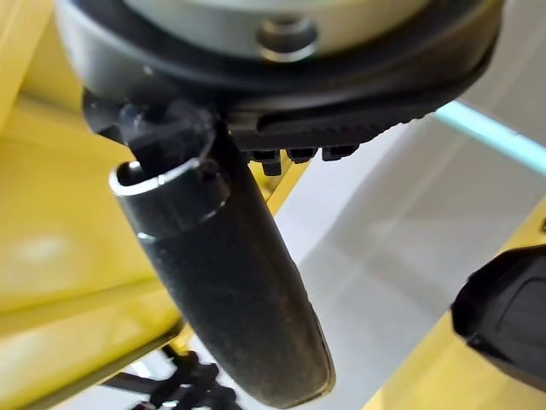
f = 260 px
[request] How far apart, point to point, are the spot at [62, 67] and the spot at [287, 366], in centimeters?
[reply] Straight-line distance, the spot at [62, 67] to the spot at [287, 366]: 18.3 centimeters.
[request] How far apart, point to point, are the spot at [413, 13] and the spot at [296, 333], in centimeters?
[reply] Straight-line distance, the spot at [413, 13] to the spot at [296, 333]: 7.0 centimeters.
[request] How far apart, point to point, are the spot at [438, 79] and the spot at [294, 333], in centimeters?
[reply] Straight-line distance, the spot at [438, 79] to the spot at [294, 333]: 6.7 centimeters.
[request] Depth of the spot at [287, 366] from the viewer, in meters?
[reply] The estimated depth of the spot at [287, 366] from the camera is 0.067 meters.
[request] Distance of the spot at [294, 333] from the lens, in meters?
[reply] The spot at [294, 333] appears at a camera distance of 0.065 meters.
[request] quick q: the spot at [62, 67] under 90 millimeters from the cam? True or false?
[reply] False
